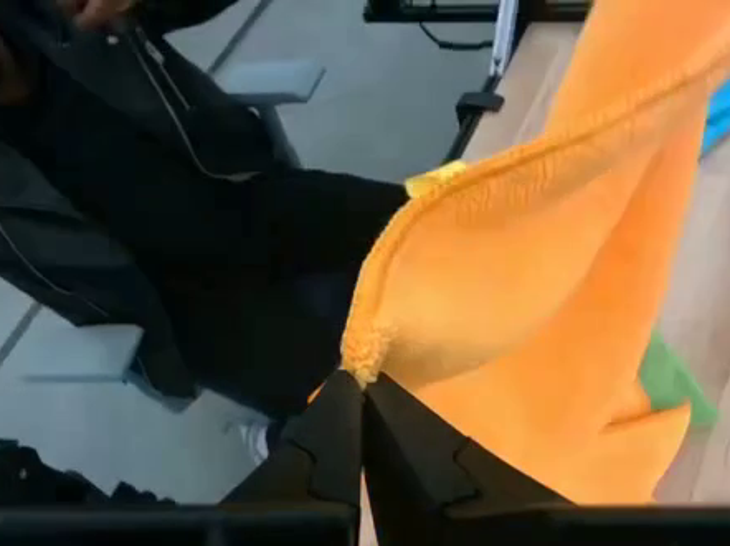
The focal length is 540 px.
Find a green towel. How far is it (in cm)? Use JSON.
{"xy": [671, 386], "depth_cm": 46.7}
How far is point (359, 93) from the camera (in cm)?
188.2
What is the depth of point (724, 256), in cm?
52.4
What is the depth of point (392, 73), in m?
1.87
